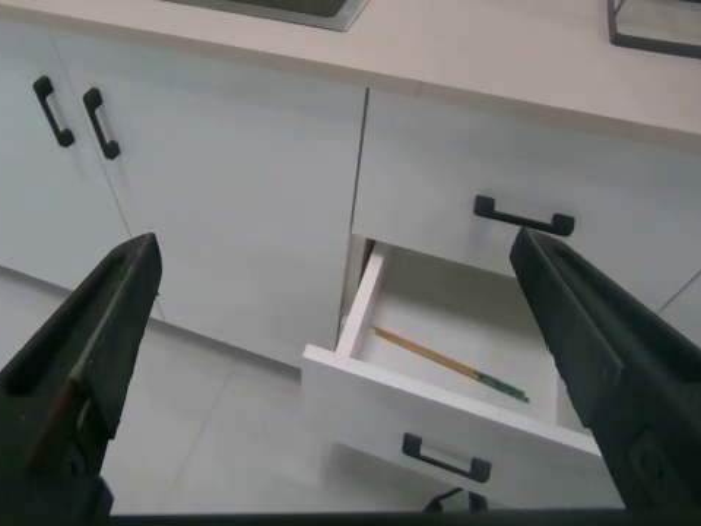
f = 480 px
Q1. How far away from the viewer does the point at [463, 306] sit? [meters] Round it. Reply in plain English.
A1. Looks like 0.79 m.

Q2. Is it more than 0.23 m from the camera to the point at [647, 209]? True or false?
A2. True

Q3. Where along the depth axis is the point at [28, 25], counting from the camera? [meters] Round it. Reply in plain English.
A3. Estimated at 0.51 m.

Q4. Tell me how far into the scene the point at [133, 158] sits, measured from the camera. [meters] Round it. Reply in plain English.
A4. Depth: 0.62 m.

Q5. Check whether the distance from the camera to the point at [440, 287] exceeds 0.4 m. True or false?
A5. True

Q6. Report the depth value at the point at [270, 326]. [meters] Round it. Reply in plain English.
A6. Maybe 0.86 m.

Q7. Based on this photo, what's the distance between the point at [440, 287] and the point at [133, 158]? [meters] Round it. Reply in plain English.
A7. I get 0.50 m.

